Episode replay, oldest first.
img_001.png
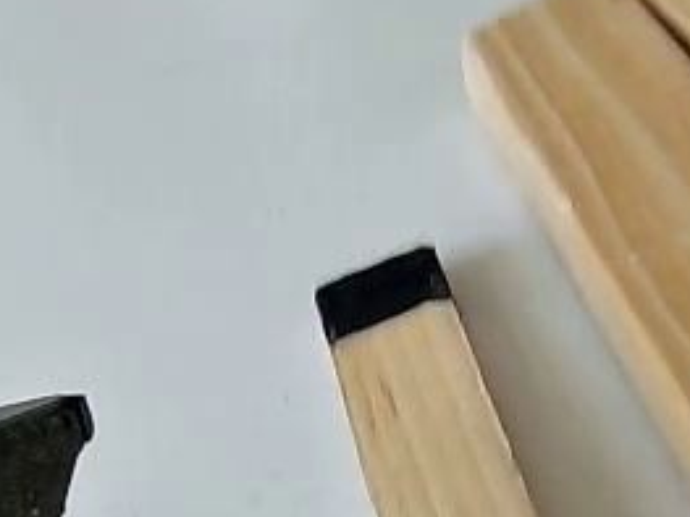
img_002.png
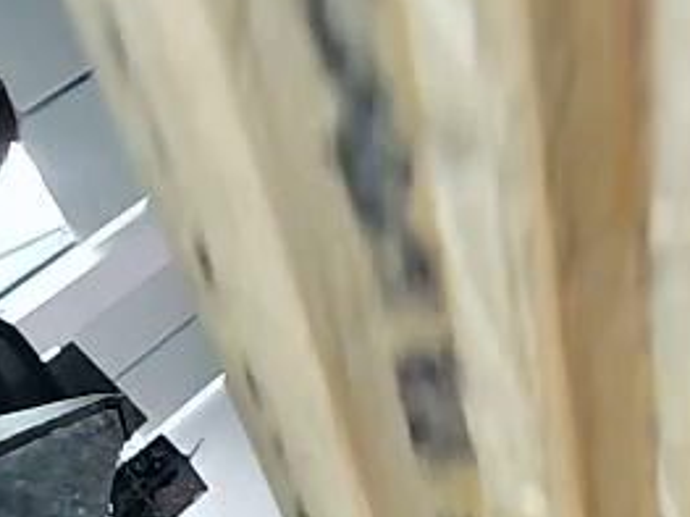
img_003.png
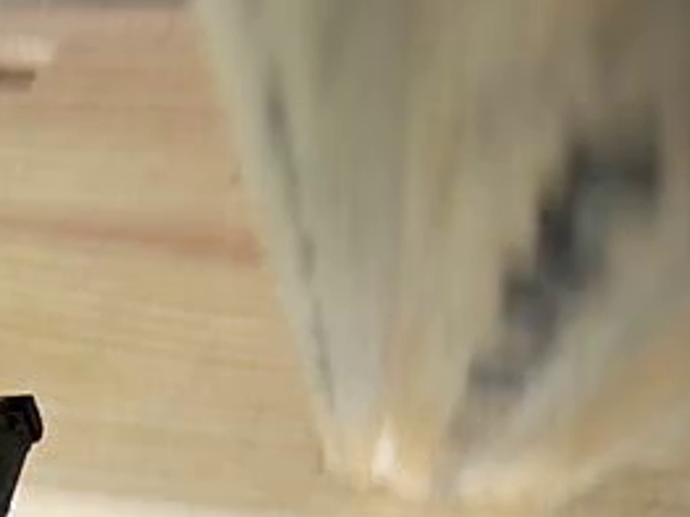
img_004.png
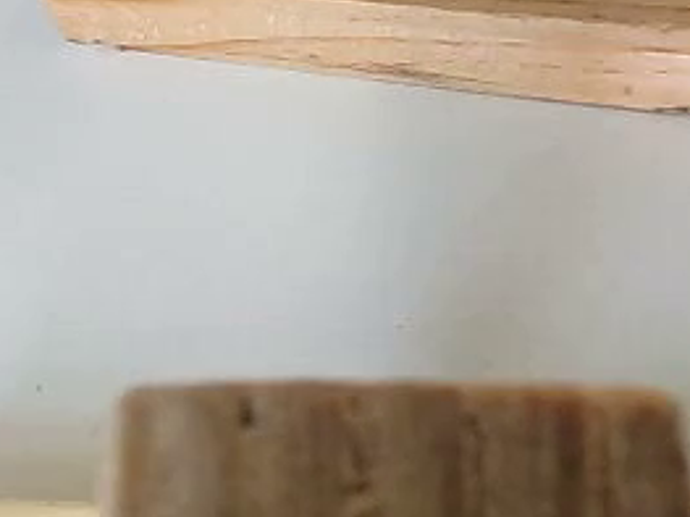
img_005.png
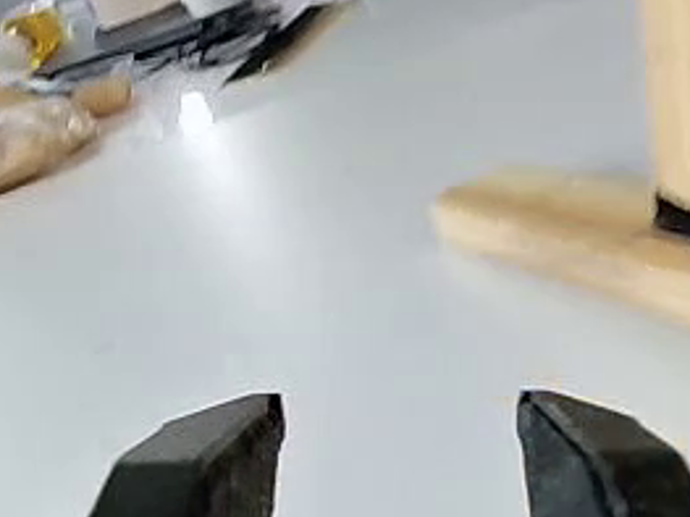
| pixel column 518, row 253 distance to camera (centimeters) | 26 |
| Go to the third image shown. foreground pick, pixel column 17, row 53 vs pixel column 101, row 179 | pixel column 101, row 179 |
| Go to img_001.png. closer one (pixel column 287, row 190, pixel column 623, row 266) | pixel column 623, row 266 |
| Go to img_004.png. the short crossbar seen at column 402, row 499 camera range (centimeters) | 6 |
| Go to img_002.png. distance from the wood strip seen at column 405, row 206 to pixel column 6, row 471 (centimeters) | 5 |
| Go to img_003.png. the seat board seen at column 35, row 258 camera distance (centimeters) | 18 |
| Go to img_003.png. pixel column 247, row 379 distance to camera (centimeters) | 15 |
